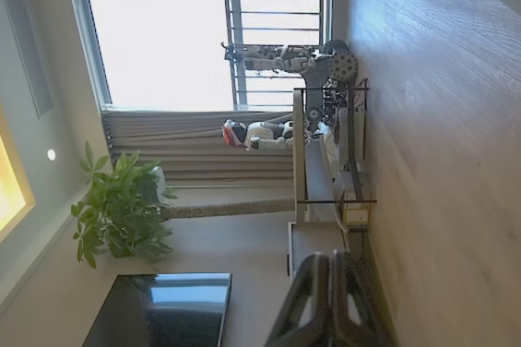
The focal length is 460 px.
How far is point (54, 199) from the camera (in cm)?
373.1
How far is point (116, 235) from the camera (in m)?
3.342
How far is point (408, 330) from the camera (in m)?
1.933
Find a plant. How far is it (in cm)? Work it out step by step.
Position in the image: (120, 212)
Opposite edges: (72, 205), (159, 200)
Span in the image = sqrt((159 - 72)^2 + (205 - 200)^2) = 87 px
Physical span: about 66.1 cm
Depth = focal length * physical span / span in the image = 460 * 66.1 / 87 = 349.5 cm
